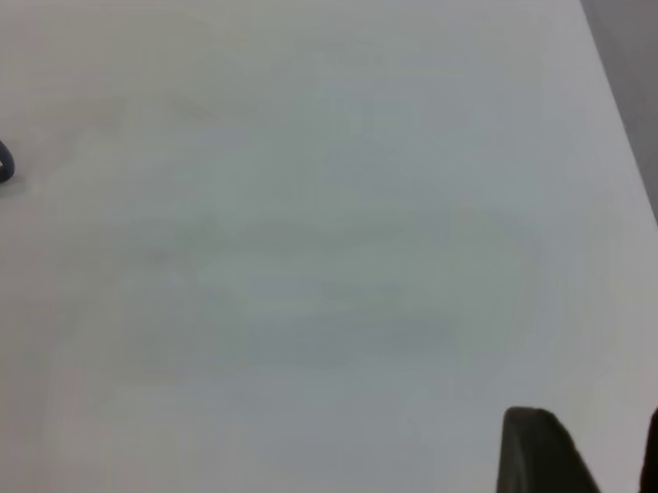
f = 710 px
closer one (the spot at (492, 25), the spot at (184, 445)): The spot at (184, 445)
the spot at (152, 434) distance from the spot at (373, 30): 435 mm
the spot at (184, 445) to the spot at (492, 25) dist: 498 mm
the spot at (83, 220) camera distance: 560 mm
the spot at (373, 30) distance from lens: 698 mm
